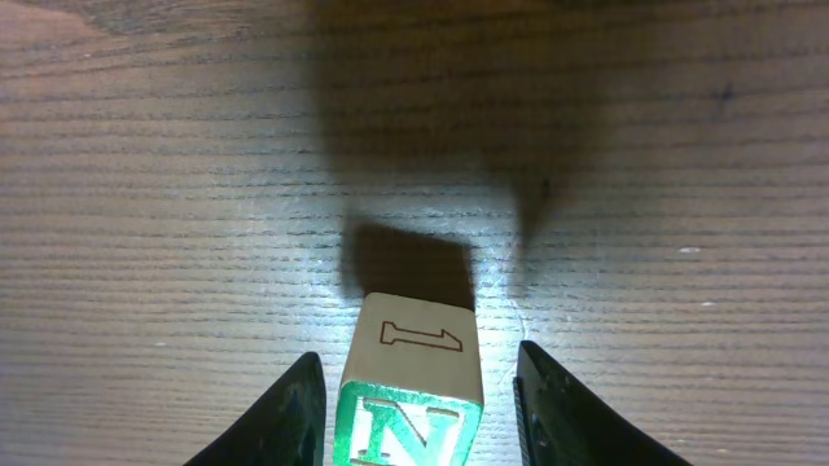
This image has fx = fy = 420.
Q1. How far does the camera sit from the cube?
A1. about 8.6 centimetres

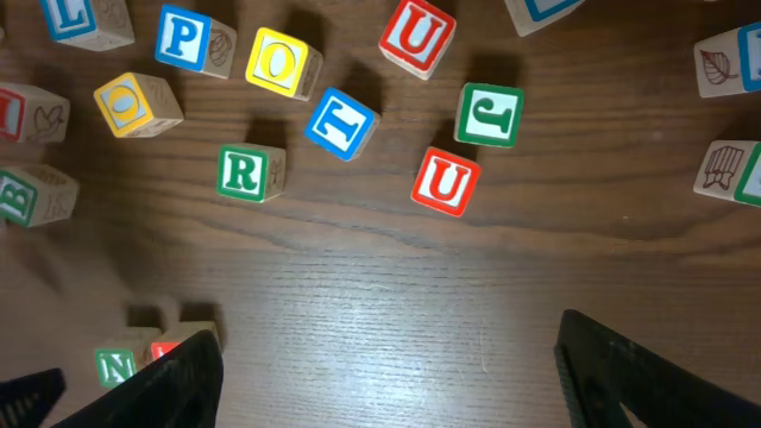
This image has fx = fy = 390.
Q2. How far does the camera sit from the green-lettered cube at (x=490, y=108)?
A2. about 19.8 centimetres

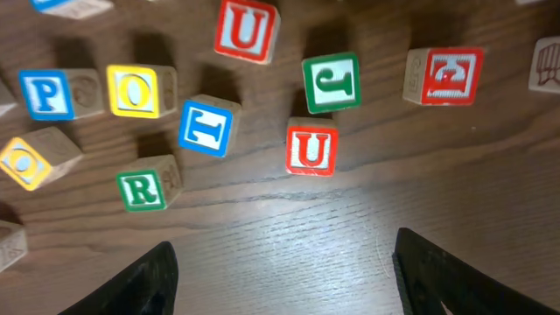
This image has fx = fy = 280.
Q3. How far does the camera sit from the light-wood cube at (x=149, y=179)?
A3. about 18.6 centimetres

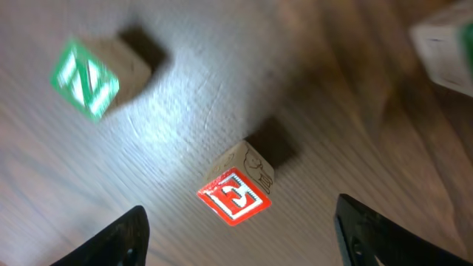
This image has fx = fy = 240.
Q4. How far does the camera sit from the cube at (x=100, y=72)?
A4. about 11.2 centimetres

